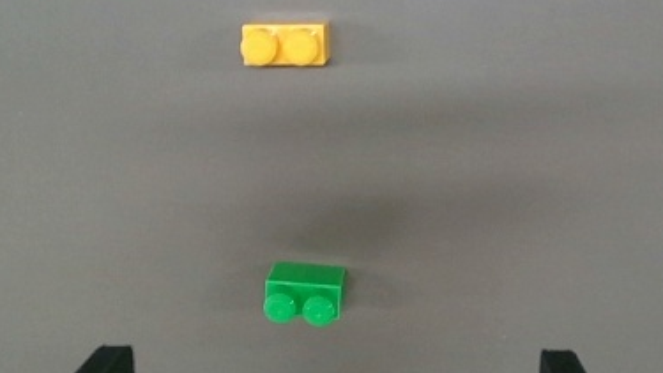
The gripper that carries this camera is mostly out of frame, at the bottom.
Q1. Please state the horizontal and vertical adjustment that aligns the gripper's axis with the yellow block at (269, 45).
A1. 76 mm to the left / 76 mm up

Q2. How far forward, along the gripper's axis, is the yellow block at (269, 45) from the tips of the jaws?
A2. 357 mm

